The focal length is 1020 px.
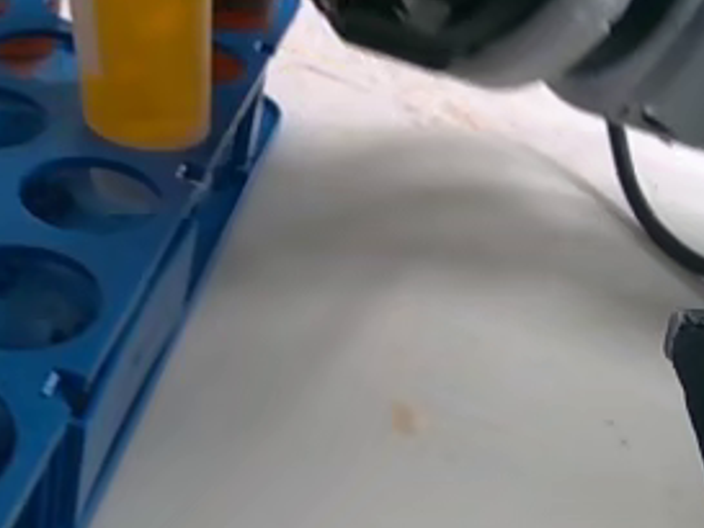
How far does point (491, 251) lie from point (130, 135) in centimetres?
12.4

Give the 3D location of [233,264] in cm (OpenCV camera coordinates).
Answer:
(-3.1, 0.0, 26.0)

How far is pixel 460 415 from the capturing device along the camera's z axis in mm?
235

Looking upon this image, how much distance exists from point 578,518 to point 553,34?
0.329 feet

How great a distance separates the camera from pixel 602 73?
0.787 feet

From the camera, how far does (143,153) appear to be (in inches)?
8.24

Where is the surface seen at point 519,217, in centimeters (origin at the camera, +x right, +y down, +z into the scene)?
(5.0, -1.4, 31.7)

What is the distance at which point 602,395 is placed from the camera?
0.254 metres

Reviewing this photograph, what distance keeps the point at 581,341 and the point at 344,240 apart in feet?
0.221

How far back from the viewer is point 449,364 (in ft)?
0.817

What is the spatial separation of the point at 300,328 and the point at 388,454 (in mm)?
42

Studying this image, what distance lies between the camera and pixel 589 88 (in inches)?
9.69

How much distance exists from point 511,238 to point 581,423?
7.7 cm

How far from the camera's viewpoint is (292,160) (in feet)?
1.023

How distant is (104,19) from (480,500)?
0.409ft

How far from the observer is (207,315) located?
0.241m

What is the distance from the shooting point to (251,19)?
26.8 centimetres

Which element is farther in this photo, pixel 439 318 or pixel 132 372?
pixel 439 318

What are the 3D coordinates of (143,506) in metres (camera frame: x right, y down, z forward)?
(-0.040, 0.046, 0.190)
